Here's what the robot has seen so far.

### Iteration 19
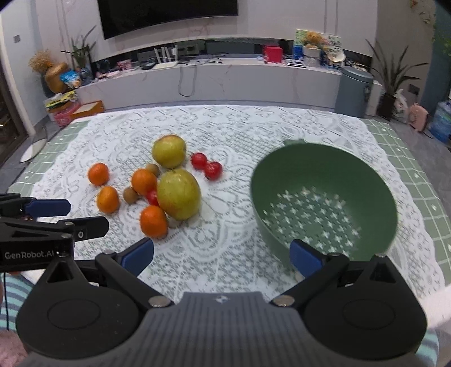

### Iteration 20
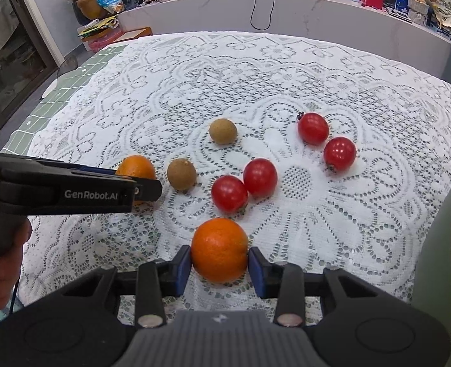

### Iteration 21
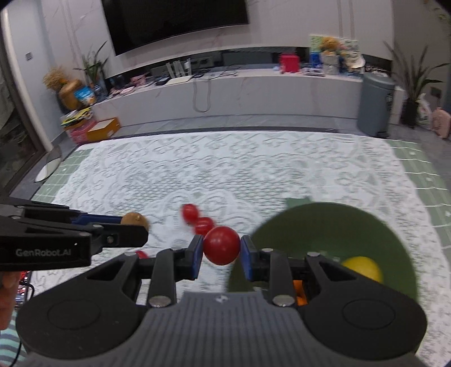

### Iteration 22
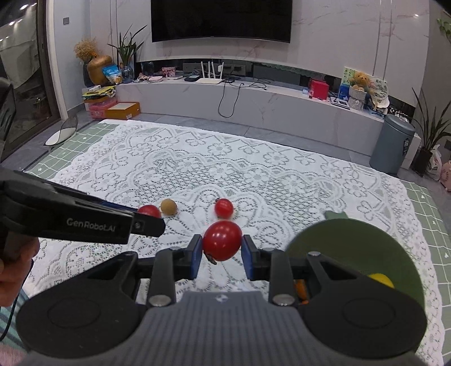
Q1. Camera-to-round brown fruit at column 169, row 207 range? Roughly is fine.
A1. The camera is 0.34 meters from the round brown fruit at column 169, row 207.

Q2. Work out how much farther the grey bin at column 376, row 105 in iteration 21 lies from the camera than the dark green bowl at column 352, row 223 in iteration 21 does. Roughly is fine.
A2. Around 0.79 meters deeper.

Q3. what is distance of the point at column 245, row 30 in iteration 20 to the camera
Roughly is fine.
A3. About 1.33 meters from the camera.

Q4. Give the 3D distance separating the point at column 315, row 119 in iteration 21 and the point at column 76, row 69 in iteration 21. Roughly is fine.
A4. Approximately 2.44 meters.

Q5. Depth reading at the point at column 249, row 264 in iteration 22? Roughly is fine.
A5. The point at column 249, row 264 in iteration 22 sits about 0.10 meters away.

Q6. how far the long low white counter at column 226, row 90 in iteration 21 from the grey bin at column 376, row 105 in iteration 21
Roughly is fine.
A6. That's roughly 1.07 meters.

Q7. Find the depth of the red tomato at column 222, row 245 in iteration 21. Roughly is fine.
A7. It's 0.13 meters away.

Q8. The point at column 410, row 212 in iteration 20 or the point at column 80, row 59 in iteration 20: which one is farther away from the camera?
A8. The point at column 80, row 59 in iteration 20, it's more distant.

